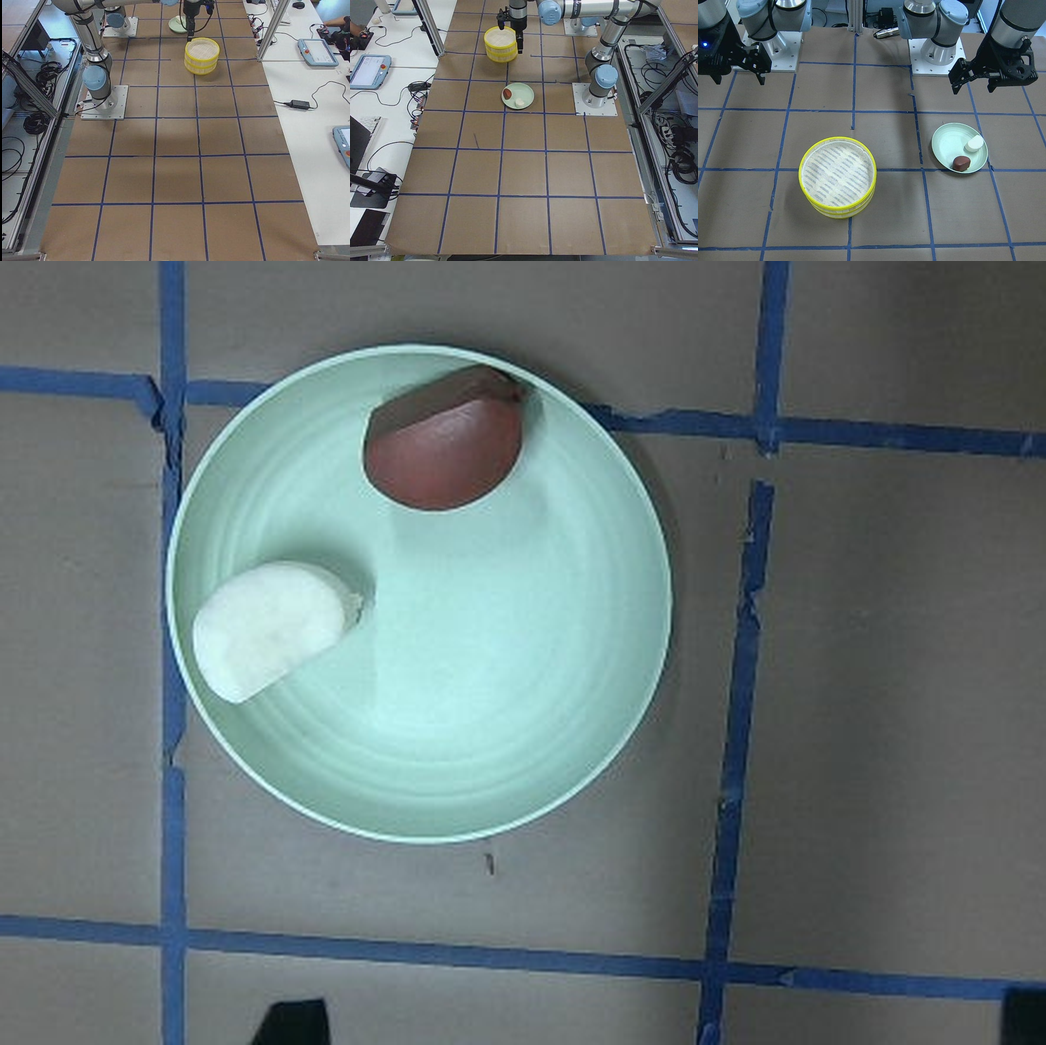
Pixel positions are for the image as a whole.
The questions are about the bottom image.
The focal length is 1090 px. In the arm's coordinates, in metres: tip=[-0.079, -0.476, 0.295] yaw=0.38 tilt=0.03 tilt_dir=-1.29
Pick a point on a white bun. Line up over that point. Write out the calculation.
White bun: pixel (272, 630)
Going straight down, the gripper lands at: (610, 674)
Offset right in the image ~ -0.127 m
Offset up in the image ~ 0.026 m
Image right, in the arm's axes = (cos(yaw), sin(yaw)) = (cos(0.38), sin(0.38)) = (0.929, 0.371)
Image up, in the arm's axes = (-sin(yaw), cos(yaw)) = (-0.371, 0.929)
Move = offset right * image right + offset up * image up = -0.127 * (0.929, 0.371) + 0.026 * (-0.371, 0.929) = (-0.128, -0.023) m
New position = tip + move = (-0.079, -0.476) + (-0.128, -0.023) = (-0.207, -0.499) m
Length of the move = sqrt((-0.128)**2 + (-0.023)**2) = 0.130 m
Lined up to begin with (within 0.02 m)? 0.130 >= 0.02, so no
